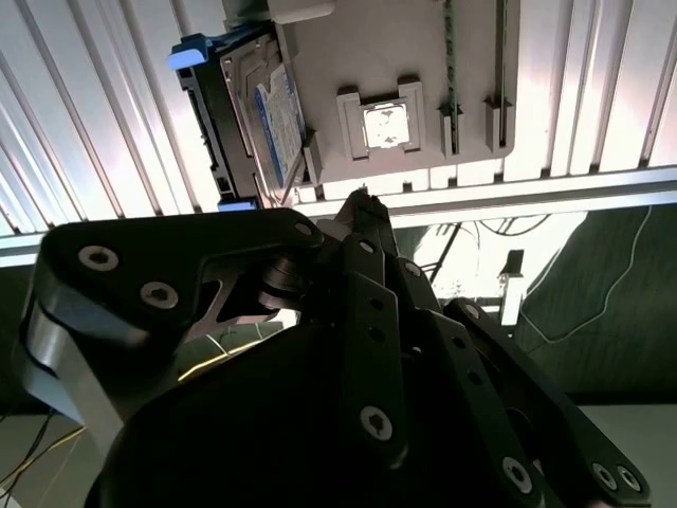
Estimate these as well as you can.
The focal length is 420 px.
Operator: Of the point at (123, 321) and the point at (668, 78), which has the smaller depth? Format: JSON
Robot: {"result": "point at (123, 321)"}
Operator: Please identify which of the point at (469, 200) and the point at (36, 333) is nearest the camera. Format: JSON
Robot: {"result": "point at (36, 333)"}
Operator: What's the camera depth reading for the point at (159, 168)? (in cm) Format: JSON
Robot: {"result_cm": 38.2}
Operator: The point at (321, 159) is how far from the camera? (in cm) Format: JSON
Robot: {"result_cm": 35.9}
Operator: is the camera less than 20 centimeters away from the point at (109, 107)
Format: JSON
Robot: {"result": false}
